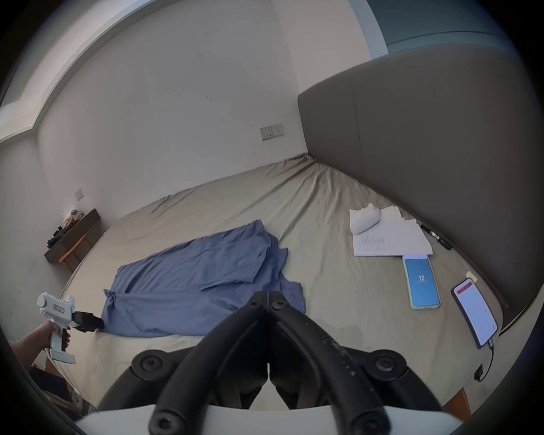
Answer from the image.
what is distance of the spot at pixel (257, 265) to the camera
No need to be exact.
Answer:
17 in
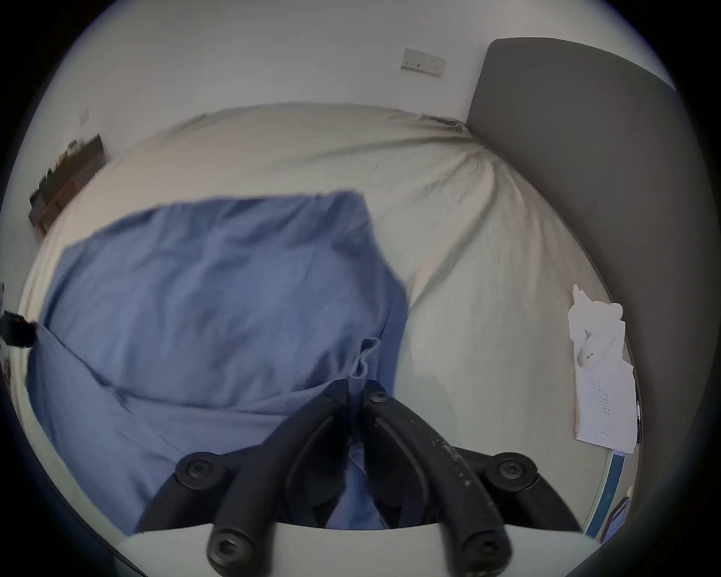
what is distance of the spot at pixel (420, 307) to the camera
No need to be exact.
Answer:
7 in
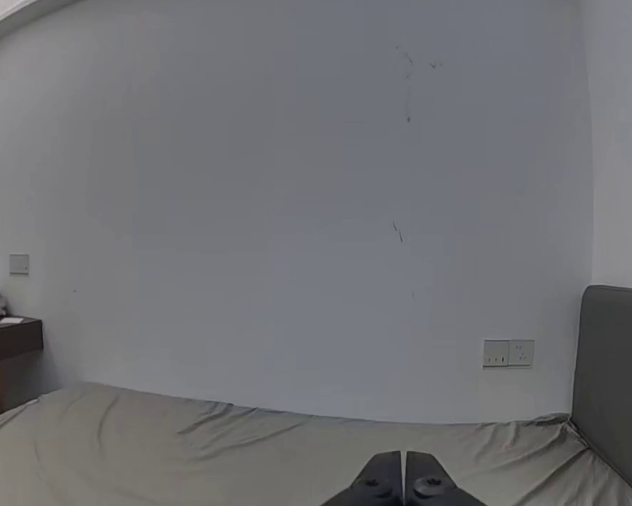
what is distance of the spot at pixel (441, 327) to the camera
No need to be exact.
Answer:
50 in
